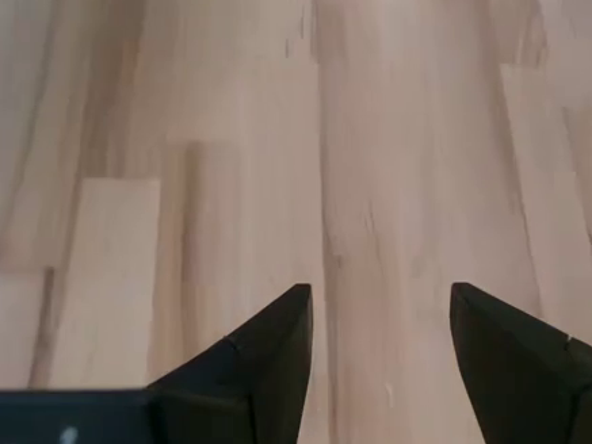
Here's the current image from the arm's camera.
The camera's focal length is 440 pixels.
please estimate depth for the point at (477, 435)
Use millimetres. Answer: 234 mm
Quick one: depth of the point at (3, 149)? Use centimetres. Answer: 25.7 cm
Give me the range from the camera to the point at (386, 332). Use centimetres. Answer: 24.7 cm
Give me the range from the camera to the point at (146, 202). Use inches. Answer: 10.1 in
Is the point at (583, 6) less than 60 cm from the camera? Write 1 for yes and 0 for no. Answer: 1
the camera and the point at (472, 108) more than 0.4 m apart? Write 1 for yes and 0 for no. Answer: 0
